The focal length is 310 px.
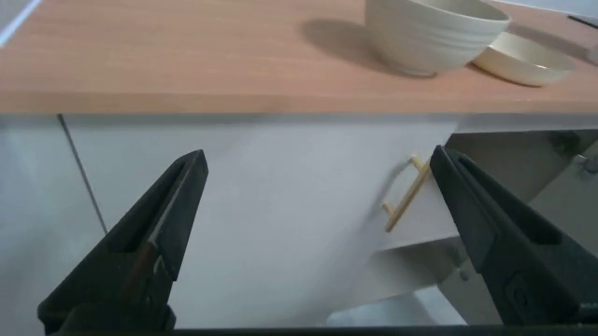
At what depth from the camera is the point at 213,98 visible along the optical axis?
0.199 meters

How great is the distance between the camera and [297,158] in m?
0.285

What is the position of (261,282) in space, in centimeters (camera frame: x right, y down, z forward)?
(-5.5, 17.4, 47.5)

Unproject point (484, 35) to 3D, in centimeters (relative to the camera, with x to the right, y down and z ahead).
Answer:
(15.4, -11.1, 24.7)

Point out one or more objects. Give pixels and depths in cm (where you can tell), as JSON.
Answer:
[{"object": "shallow cream plate", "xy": [524, 59]}, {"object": "cream ribbed bowl", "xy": [434, 32], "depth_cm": 23.8}]

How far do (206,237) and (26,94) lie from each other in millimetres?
220

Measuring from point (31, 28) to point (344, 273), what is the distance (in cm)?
51.8

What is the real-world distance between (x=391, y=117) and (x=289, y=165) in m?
0.105

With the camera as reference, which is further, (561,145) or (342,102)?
(561,145)

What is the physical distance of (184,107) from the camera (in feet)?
0.633

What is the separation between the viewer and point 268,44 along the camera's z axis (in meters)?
0.282

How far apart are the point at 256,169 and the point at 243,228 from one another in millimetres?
102

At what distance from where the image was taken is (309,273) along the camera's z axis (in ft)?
1.656

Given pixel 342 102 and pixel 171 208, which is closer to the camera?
pixel 171 208

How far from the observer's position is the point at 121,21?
0.838 ft

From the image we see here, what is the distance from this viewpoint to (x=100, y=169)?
221 mm

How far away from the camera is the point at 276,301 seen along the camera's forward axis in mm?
558

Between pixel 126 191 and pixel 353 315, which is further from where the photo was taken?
pixel 353 315
